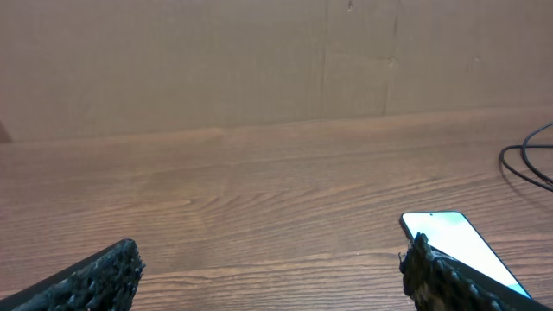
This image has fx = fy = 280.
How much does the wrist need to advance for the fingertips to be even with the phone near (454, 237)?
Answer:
Projected onto the approach axis, the distance from the fingertips to the phone near (454, 237) comes to 166 millimeters.
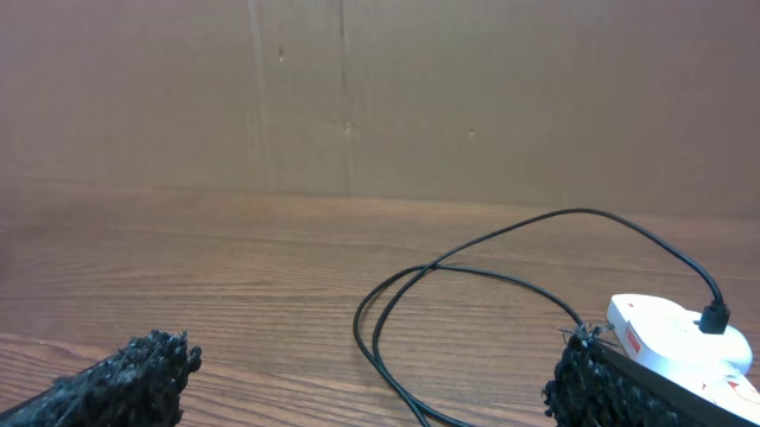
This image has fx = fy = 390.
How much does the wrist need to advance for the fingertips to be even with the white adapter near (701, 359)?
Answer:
Projected onto the approach axis, the distance from the fingertips to the white adapter near (701, 359) comes to 121 millimeters.
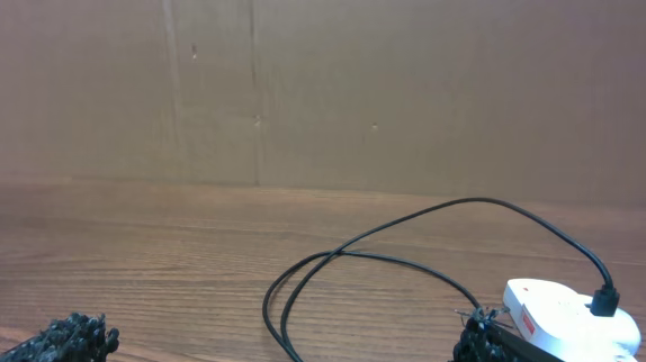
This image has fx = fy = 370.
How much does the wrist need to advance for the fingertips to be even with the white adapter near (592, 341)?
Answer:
Projected onto the approach axis, the distance from the fingertips to the white adapter near (592, 341) comes to 121 millimeters.
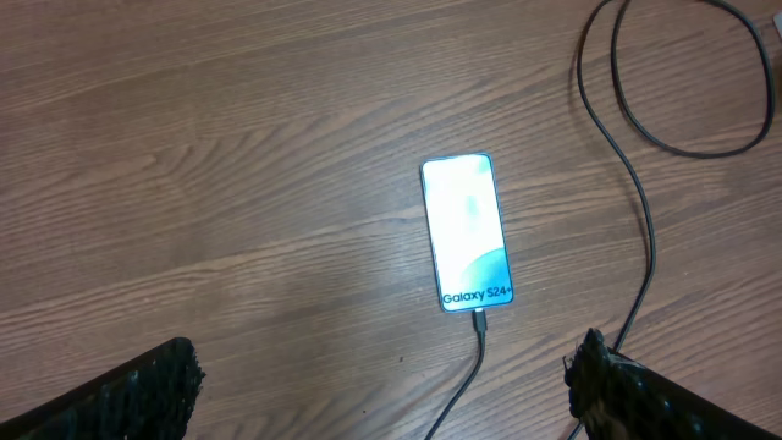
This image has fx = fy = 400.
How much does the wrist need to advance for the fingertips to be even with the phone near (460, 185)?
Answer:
Projected onto the approach axis, the distance from the fingertips to the phone near (460, 185) comes to 317 millimeters.
